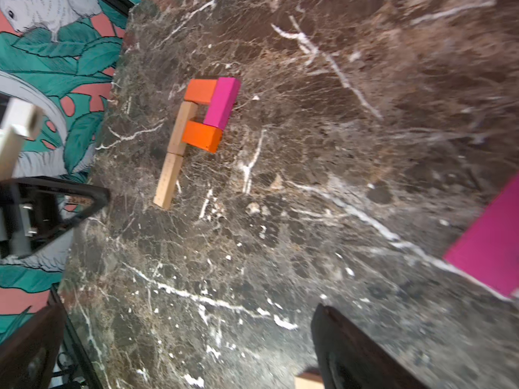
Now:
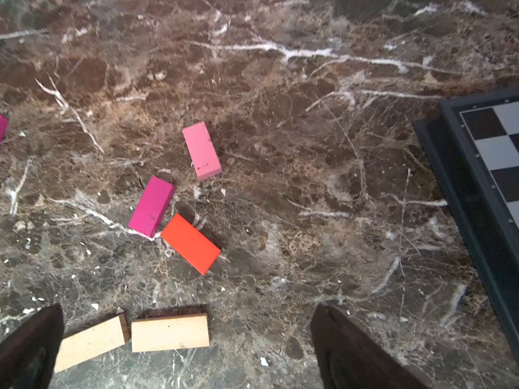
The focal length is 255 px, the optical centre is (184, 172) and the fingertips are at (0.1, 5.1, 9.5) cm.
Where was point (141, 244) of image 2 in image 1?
[470, 297]
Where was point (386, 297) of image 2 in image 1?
out of view
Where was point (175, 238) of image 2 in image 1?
out of view
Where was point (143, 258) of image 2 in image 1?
[476, 326]
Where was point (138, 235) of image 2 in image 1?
[463, 278]
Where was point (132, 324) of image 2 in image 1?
out of view
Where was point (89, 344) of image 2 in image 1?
out of view
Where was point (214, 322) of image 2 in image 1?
out of view
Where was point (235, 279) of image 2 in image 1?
out of view
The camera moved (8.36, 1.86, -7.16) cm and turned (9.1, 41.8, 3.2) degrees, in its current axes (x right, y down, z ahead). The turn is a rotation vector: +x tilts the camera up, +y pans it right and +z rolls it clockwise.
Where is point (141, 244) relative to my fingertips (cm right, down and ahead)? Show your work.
In image 1: (470, 297)
Lens distortion: small
With the camera's turn undone = (470, 297) rotated by (-9.1, -41.8, -3.2) degrees = (225, 289)
Parallax in x = 225 - 141 = 84 px
Pixels from centre = 225 - 184 = 41 px
Depth = (focal length × move right - pixels from centre × move ahead) / parallax = (255 × 8.36 - 41 × (-7.16)) / 84 = (2131.8 - (-293.56)) / 84 = 2425.36 / 84 = 28.9 cm
Right of the camera ≈ -4.8 cm
Down from the camera ≈ 7.5 cm
Offset = (right, down, depth) - fingertips = (-4.8, 7.5, 28.9) - (0.1, 5.1, 9.5) = (-4.9, 2.4, 19.4) cm
Between the fingers? no
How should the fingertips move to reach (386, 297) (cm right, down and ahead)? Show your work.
In image 1: out of view, so can't triangulate
Depth ≈ 24.0 cm
Right of the camera ≈ 19.0 cm
Down from the camera ≈ 11.0 cm
Offset = (right, down, depth) - fingertips = (19.0, 11.0, 24.0) - (0.1, 5.1, 9.5) = (18.9, 5.9, 14.5) cm
Between the fingers? no
